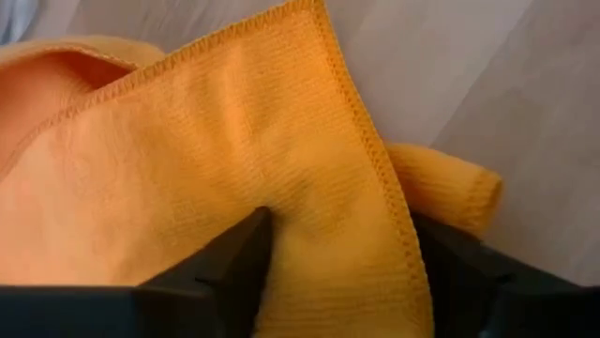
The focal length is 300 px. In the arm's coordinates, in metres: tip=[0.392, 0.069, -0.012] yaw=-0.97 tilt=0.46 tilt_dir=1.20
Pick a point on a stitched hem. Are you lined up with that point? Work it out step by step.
Stitched hem: at (379, 167)
Going straight down, the gripper lands at: (330, 224)
Offset right in the picture ≈ 0.018 m
Offset up in the picture ≈ 0.021 m
Picture right, in the arm's axes = (cos(yaw), sin(yaw)) = (cos(-0.97), sin(-0.97)) = (0.565, -0.825)
Picture up, in the arm's axes = (-sin(yaw), cos(yaw)) = (0.825, 0.565)
Move = offset right × picture right + offset up × picture up = 0.018 × (0.565, -0.825) + 0.021 × (0.825, 0.565) = (0.027, -0.003) m
Goal = tip + move = (0.392, 0.069) + (0.027, -0.003) = (0.419, 0.066) m
Distance to move = √(0.027² + (-0.003)²) = 0.027 m
Lined up (within 0.02 m)? 0.027 ≥ 0.02, so no
